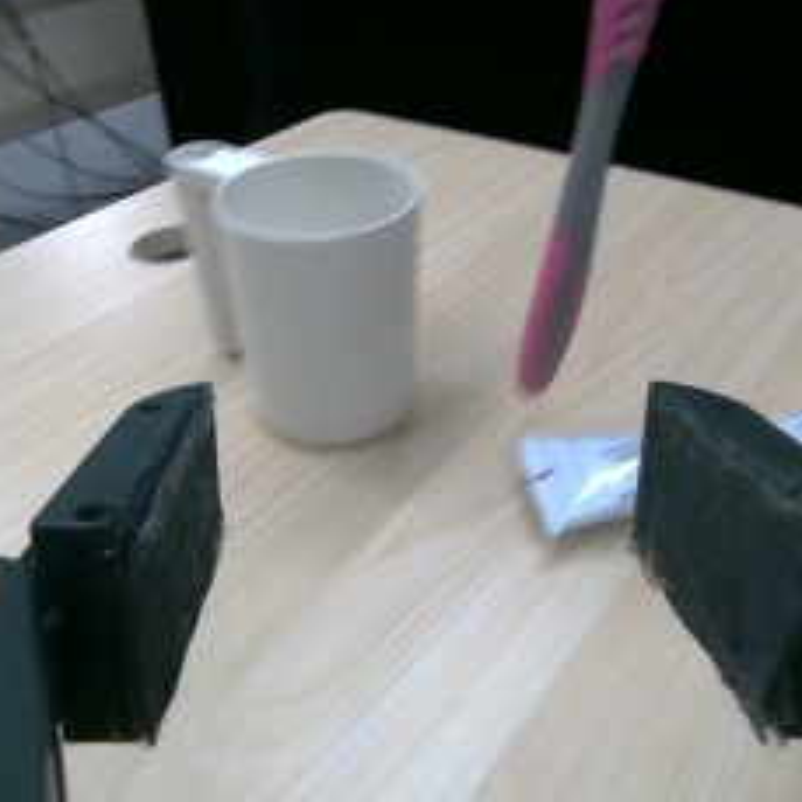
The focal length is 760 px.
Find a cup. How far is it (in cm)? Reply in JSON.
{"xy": [306, 327], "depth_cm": 26.7}
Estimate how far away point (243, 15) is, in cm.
124.0
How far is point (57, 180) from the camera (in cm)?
179.5
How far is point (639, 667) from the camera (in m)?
0.225
